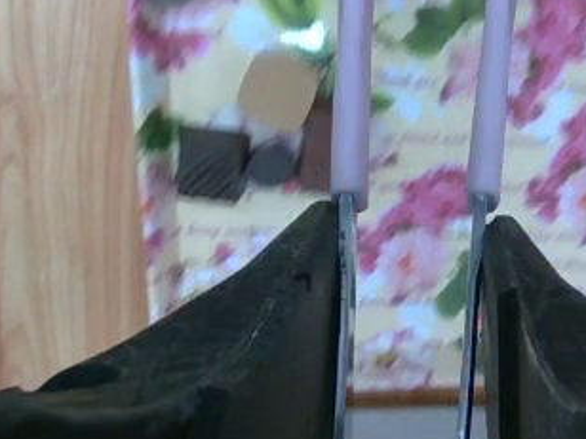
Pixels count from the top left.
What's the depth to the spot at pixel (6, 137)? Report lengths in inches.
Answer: Roughly 12.9 inches from the viewpoint.
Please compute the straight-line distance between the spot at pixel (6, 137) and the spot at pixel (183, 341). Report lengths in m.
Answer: 0.255 meters or so.
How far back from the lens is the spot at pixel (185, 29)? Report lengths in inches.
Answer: 11.9 inches from the camera.
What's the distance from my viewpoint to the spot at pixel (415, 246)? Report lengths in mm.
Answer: I'd say 343 millimeters.
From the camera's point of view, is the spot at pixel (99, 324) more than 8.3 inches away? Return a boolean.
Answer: True
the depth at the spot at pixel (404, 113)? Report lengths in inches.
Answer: Somewhere near 12.4 inches.
